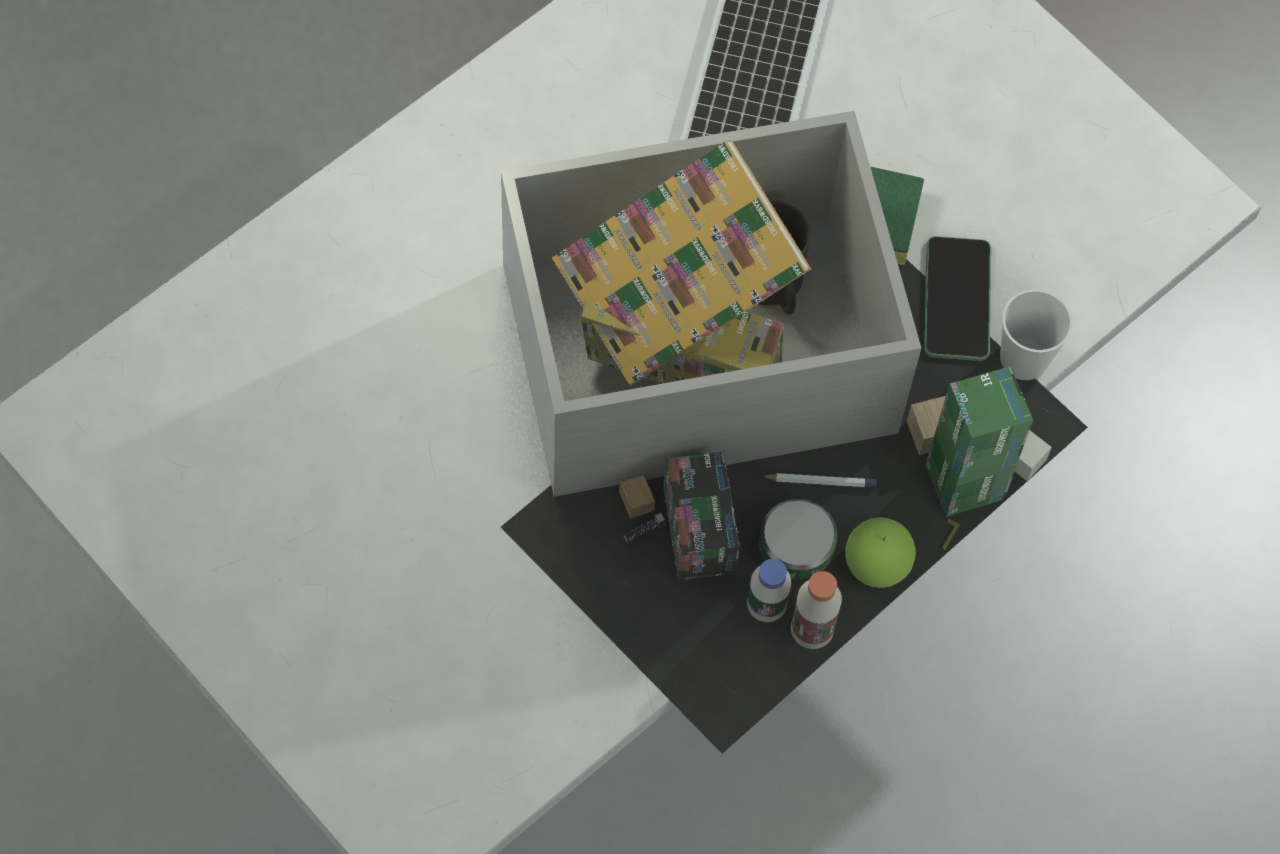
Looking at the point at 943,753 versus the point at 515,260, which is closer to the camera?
the point at 515,260

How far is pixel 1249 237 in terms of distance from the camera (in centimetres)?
424.6

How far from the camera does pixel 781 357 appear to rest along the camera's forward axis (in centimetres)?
327.1

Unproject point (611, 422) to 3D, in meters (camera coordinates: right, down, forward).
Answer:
(-0.031, -0.005, 3.127)

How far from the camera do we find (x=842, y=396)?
3.195m

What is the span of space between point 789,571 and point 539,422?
0.330 meters

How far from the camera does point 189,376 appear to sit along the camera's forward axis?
3325mm

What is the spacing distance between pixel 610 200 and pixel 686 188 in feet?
0.595

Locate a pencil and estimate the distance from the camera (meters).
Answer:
[822,480], 3.285 meters

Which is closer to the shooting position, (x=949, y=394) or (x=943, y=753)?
(x=949, y=394)

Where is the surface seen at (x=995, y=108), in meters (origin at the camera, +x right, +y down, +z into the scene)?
(0.427, -0.383, 3.507)

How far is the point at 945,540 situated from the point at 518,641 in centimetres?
49.2

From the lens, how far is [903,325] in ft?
10.280

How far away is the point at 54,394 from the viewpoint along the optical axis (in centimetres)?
331.0

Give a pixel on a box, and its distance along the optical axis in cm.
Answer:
[701,515], 318.5 cm

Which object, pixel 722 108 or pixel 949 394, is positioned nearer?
pixel 949 394

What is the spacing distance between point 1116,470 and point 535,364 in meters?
1.184

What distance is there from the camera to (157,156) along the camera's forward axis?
13.925 feet

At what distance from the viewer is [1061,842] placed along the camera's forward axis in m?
3.855
